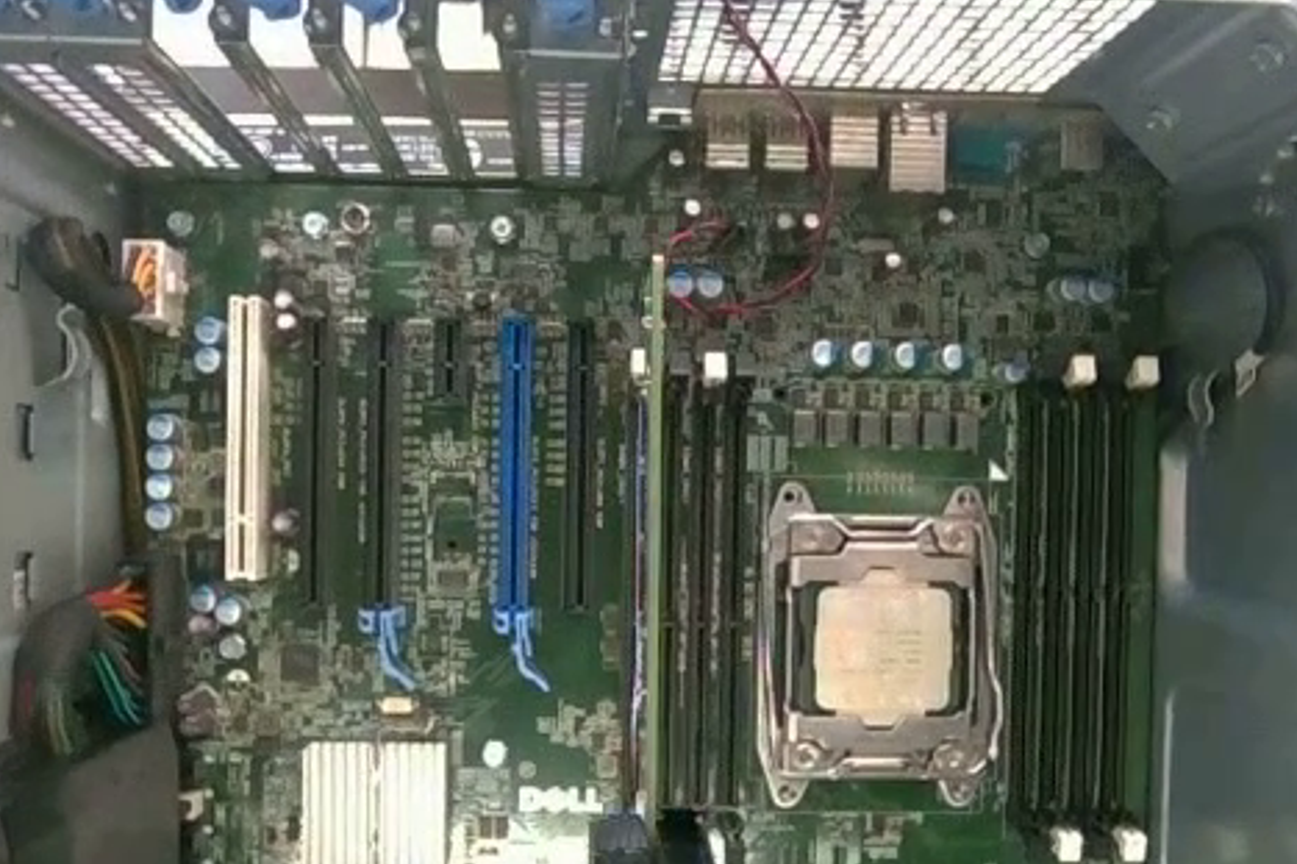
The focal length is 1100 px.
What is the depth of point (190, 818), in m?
0.337
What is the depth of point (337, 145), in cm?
30.8
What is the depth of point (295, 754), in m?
0.343
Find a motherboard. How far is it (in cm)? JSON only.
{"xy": [576, 507], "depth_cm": 34.2}
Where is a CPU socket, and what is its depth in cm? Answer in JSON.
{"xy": [876, 604], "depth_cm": 34.3}
